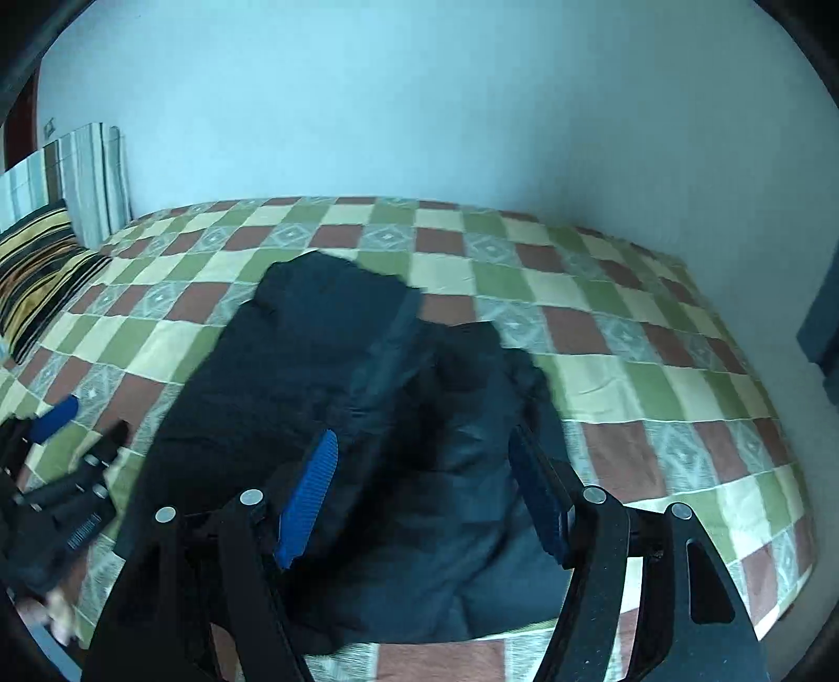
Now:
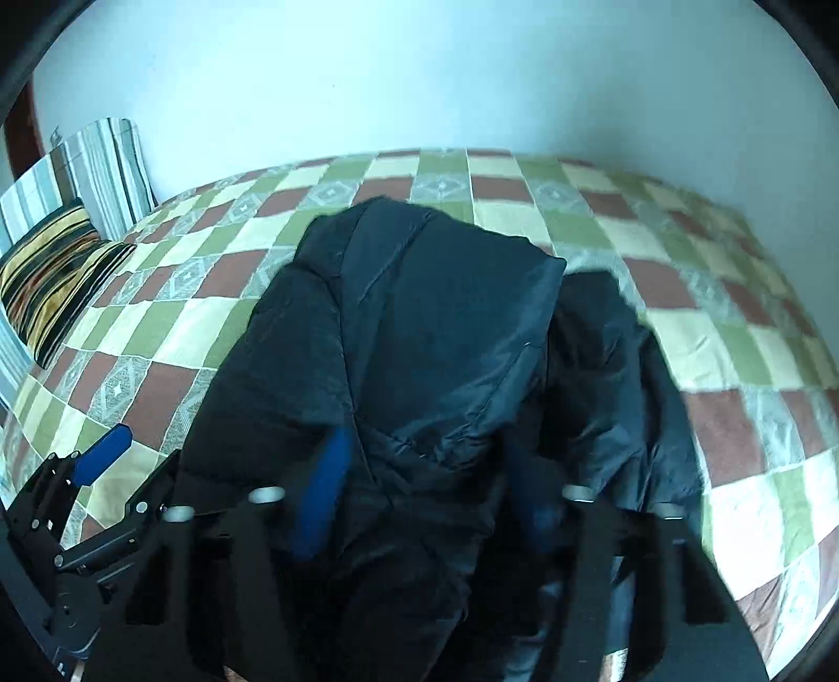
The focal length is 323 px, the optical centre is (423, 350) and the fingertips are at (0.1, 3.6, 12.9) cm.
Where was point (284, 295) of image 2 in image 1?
[244, 326]
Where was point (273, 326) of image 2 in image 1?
[232, 353]
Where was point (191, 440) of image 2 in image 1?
[159, 442]
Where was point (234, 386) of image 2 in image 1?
[198, 400]
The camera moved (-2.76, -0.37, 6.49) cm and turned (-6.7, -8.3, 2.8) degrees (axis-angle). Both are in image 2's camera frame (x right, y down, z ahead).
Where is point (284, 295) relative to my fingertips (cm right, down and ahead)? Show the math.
In image 1: (244, 326)
Lens distortion: too large to triangulate
Estimated depth ≈ 15.3 cm
Right of the camera ≈ -7.2 cm
Down from the camera ≈ -2.8 cm
From the fingertips = (right, down, depth) − fingertips = (-7.2, -2.8, 15.3) − (0.1, 3.6, 12.9) = (-7.3, -6.4, 2.4) cm
Would the fingertips close on that exact spot? no
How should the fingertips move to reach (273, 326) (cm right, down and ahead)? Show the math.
In image 1: (232, 353)
Lens distortion: too large to triangulate
Estimated depth ≈ 14.1 cm
Right of the camera ≈ -7.1 cm
Down from the camera ≈ -1.1 cm
From the fingertips = (right, down, depth) − fingertips = (-7.1, -1.1, 14.1) − (0.1, 3.6, 12.9) = (-7.2, -4.7, 1.2) cm
Would the fingertips close on that exact spot? no
